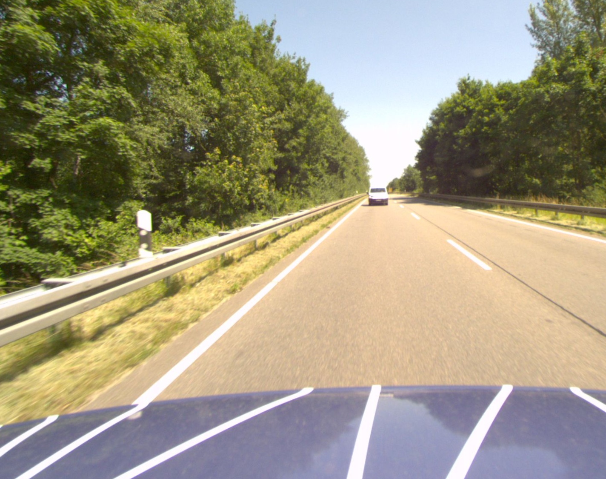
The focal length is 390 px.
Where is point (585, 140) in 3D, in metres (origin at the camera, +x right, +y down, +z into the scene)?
(21.20, -7.24, 25.00)

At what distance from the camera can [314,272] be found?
8.11m

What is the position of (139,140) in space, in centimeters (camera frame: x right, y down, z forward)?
(-512, -328, 1355)

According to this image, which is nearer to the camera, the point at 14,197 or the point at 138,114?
the point at 14,197

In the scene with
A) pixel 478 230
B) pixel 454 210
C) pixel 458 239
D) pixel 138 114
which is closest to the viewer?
pixel 458 239

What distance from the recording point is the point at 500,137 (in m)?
26.5

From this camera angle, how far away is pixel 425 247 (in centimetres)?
1040

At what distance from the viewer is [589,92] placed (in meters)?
18.7

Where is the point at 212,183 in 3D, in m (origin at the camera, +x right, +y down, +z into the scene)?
(-3.66, -2.48, 17.56)

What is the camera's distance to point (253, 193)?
63.7ft

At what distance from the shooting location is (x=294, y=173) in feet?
102

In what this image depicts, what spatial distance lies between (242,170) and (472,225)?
9.93 metres

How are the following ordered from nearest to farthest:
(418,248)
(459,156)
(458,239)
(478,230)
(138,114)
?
(418,248)
(458,239)
(478,230)
(138,114)
(459,156)

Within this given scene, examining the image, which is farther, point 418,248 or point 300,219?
point 300,219

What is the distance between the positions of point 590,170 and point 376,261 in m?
18.9

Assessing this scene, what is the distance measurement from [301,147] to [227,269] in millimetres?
20489

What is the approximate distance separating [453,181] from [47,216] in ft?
142

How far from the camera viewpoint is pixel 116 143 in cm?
1079

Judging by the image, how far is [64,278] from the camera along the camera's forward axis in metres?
10.6

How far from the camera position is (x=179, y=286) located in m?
6.16

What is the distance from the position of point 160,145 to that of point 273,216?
13.0 metres

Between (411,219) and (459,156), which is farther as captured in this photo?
(459,156)

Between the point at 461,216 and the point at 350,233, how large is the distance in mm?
8391
